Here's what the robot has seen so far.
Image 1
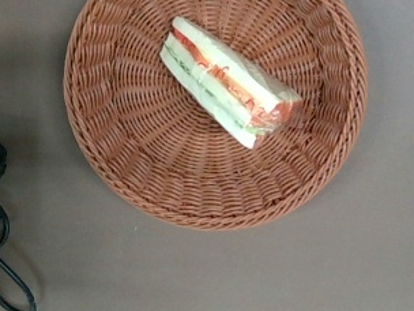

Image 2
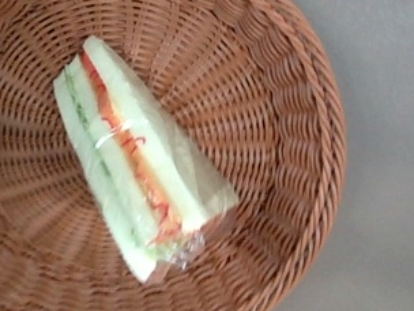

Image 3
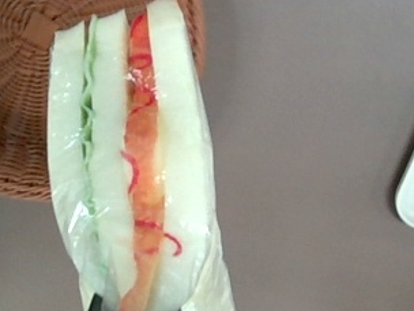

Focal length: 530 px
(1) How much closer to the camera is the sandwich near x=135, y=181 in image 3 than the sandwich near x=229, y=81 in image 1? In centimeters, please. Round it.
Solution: 30 cm
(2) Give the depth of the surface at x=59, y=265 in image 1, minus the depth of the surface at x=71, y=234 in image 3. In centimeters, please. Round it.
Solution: 49 cm
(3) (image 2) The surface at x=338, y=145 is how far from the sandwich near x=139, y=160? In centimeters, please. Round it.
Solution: 13 cm
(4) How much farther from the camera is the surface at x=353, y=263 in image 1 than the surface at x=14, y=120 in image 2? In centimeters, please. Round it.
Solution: 26 cm
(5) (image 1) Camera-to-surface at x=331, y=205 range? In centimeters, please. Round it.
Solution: 60 cm
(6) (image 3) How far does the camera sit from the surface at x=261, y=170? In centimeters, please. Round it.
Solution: 53 cm
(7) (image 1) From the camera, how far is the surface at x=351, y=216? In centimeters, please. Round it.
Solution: 60 cm
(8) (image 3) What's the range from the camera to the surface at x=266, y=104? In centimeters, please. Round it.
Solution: 50 cm
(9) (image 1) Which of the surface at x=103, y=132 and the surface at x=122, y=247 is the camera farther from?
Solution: The surface at x=122, y=247
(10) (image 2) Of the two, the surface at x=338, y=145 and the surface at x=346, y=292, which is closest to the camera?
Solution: The surface at x=338, y=145
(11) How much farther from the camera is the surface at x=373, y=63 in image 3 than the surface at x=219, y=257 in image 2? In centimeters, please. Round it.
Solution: 9 cm
